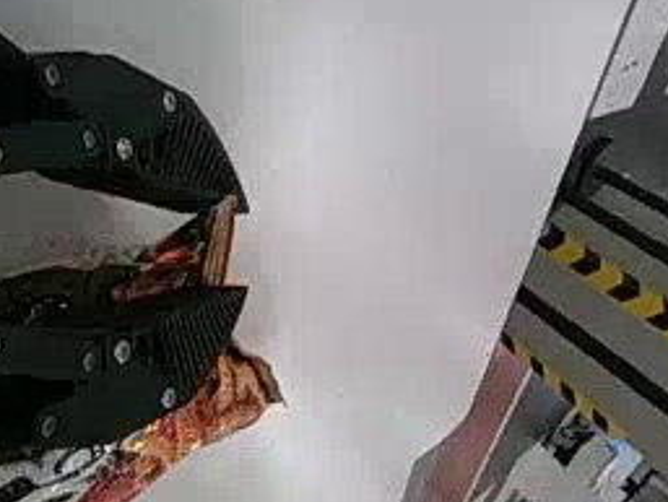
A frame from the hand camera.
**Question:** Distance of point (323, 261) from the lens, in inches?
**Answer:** 12.9 inches

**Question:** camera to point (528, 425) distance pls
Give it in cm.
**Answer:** 524.5 centimeters

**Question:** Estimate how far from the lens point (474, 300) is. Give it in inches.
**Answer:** 19.4 inches

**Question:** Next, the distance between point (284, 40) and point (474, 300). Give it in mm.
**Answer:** 328 millimeters

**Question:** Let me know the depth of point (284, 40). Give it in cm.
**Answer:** 22.8 centimeters

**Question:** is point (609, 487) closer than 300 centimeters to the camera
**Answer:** no

